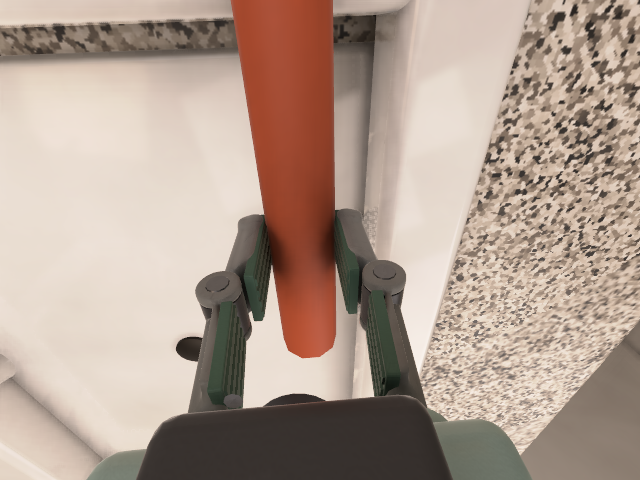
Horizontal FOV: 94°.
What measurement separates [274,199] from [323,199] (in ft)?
0.06

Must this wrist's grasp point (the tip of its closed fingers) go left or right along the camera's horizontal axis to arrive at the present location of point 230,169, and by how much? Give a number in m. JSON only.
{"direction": "left", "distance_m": 0.055}

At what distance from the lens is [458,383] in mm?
404

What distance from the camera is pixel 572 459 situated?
133.2 cm

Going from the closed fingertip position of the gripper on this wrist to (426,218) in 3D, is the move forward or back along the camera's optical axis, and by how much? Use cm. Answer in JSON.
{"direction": "forward", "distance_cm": 4.1}

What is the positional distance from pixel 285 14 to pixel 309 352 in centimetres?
15.0

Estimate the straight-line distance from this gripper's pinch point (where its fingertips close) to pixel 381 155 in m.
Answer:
0.07

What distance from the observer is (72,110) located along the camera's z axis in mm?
183

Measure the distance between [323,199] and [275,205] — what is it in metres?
0.02

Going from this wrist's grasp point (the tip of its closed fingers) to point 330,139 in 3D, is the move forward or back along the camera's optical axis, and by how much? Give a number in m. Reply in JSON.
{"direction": "back", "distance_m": 0.024}

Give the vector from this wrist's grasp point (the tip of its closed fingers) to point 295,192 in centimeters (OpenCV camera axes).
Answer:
(-0.1, -2.3, -2.2)

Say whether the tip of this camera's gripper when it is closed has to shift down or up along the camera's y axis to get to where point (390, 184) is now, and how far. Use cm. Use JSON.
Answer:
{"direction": "up", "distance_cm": 3.6}

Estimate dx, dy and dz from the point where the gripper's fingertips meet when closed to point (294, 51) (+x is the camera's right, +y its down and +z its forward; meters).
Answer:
(0.000, -0.061, -0.047)

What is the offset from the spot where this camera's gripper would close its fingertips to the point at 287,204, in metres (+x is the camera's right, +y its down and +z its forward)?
(-0.005, -0.019, -0.020)

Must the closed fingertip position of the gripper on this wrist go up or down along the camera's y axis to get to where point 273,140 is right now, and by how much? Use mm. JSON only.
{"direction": "up", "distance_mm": 39}

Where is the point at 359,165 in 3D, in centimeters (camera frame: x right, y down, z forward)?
(2.8, -5.3, 21.4)

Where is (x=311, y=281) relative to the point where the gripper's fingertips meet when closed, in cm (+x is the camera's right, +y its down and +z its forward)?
(0.4, 1.4, 0.2)

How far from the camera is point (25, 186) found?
20.9 centimetres

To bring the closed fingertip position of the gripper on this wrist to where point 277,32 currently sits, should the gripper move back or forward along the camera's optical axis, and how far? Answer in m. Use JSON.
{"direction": "back", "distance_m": 0.050}

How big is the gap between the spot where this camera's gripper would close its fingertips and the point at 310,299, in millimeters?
25
